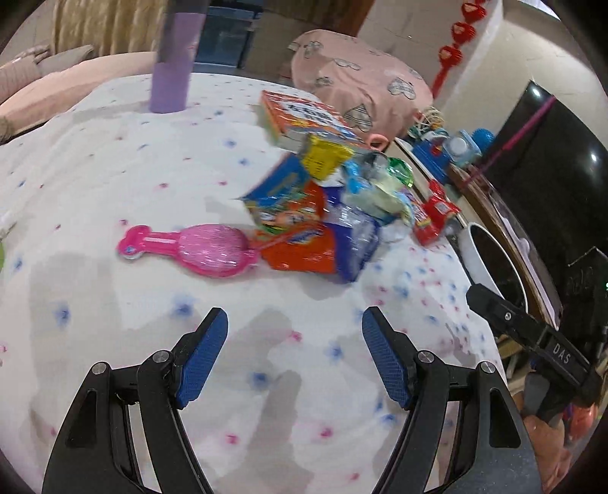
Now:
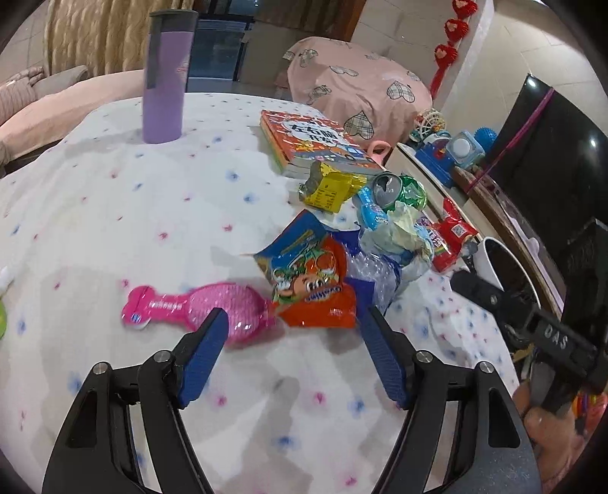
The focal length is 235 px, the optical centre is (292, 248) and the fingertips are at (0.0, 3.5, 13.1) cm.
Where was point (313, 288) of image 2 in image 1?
[295, 222]
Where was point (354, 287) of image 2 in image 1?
[333, 233]
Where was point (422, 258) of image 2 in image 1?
[402, 221]
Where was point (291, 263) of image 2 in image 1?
[276, 203]
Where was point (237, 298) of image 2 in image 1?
[225, 235]
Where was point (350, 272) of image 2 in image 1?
[330, 218]
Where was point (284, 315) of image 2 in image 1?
[268, 255]
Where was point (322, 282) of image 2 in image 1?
[304, 218]
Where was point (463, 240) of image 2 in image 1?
[446, 217]
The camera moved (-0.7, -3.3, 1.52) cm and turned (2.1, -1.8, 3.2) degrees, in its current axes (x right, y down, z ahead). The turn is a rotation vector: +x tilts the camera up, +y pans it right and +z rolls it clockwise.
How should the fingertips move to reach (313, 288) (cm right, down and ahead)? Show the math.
Same point in image 1: (295, 222)
Lens distortion: small
Corrected for the turn = (295, 222) rotated by (-2.1, 1.8, -3.2) degrees = (301, 230)
Parallax in y = 230 - 288 = -58 px
Pixels from centre = 230 - 248 = -18 px
Depth = (focal length * move down - pixels from centre * move ahead) / parallax = (235 * (-3.3) - (-18) * 1.52) / (-58) = (-775.5 - (-27.36)) / (-58) = -748.14 / (-58) = 12.9 cm
Right of the camera = (x - centre x) * depth / focal length = (313 - 292) * 12.9 / 235 = 1.2 cm
Down from the camera = (y - centre y) * depth / focal length = (288 - 248) * 12.9 / 235 = 2.2 cm
From the fingertips = (right, down, depth) - fingertips = (1.2, 2.2, 12.9) - (0.0, 3.5, 13.1) = (1.2, -1.3, -0.2) cm
Between the fingers? maybe
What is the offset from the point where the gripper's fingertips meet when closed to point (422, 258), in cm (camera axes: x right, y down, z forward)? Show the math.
Same point in image 1: (402, 221)
Lens distortion: too large to triangulate
Depth by eye: about 18.8 cm
Right of the camera: about 11.8 cm
Down from the camera: about 0.9 cm
From the fingertips = (right, down, depth) - fingertips = (11.8, 0.9, 18.8) - (0.0, 3.5, 13.1) = (11.8, -2.6, 5.7) cm
Between the fingers? no
